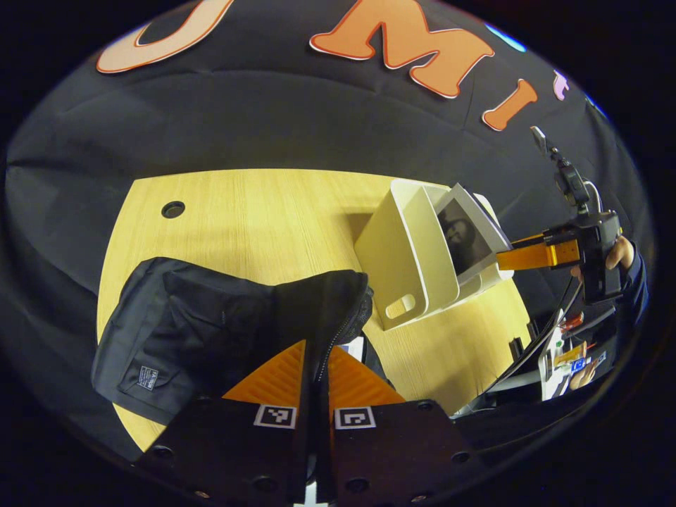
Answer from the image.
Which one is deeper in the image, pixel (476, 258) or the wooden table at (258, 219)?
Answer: the wooden table at (258, 219)
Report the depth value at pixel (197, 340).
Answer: 9.4 inches
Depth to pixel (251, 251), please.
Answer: 15.6 inches
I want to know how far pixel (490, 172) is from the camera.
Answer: 29.0 inches
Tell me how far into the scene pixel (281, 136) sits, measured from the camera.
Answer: 17.2 inches
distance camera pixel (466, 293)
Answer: 15.6 inches
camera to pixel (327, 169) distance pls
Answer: 23.5 inches
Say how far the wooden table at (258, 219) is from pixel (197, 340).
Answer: 11.7 inches
